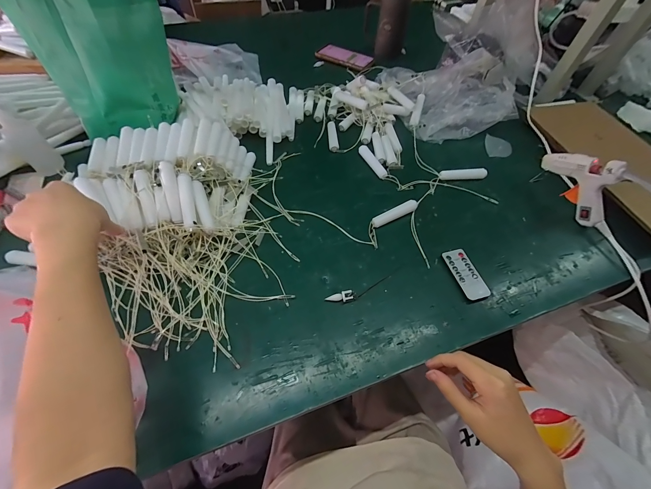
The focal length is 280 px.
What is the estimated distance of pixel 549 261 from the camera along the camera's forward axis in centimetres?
46.2

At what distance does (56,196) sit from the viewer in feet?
0.918

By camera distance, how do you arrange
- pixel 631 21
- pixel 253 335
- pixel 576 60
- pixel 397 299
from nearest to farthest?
pixel 253 335 < pixel 397 299 < pixel 576 60 < pixel 631 21

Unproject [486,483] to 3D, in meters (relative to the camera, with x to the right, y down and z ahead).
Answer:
(0.294, 0.437, 0.512)

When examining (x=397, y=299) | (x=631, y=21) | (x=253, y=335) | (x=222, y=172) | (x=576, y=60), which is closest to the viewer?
(x=253, y=335)

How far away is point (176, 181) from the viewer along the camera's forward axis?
418 millimetres

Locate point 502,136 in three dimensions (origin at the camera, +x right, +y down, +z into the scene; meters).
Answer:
(0.414, -0.253, 0.655)

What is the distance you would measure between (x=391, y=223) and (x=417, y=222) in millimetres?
46

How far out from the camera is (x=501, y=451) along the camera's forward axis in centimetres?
27.5

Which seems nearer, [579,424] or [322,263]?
[322,263]

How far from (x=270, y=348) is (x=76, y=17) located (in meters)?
0.565

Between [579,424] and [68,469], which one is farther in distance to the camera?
[579,424]

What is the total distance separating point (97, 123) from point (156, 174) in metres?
0.236

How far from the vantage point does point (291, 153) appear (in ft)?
1.885

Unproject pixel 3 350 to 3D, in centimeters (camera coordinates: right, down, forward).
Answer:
(-24.3, 8.0, 21.1)

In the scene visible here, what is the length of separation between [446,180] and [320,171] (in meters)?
0.251

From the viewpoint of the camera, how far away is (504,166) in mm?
585

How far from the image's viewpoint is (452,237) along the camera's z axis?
484 mm

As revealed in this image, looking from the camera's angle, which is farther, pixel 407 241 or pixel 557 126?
pixel 557 126

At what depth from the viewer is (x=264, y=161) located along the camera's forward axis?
22.23 inches

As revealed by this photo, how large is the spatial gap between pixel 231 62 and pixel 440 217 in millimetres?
635

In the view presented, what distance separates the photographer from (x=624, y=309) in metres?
0.550

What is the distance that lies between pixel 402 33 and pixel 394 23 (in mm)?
45
